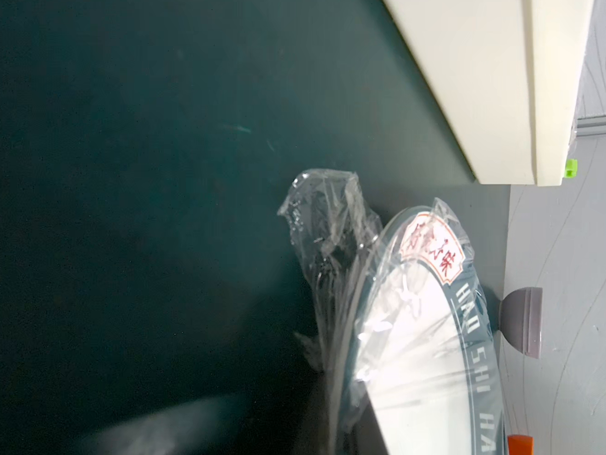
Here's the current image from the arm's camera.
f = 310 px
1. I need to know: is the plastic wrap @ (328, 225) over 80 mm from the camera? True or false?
True.
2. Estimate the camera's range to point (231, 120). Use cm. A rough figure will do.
7 cm.
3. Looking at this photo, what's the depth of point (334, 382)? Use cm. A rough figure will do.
8 cm.
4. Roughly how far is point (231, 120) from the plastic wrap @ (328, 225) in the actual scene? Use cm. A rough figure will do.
4 cm.
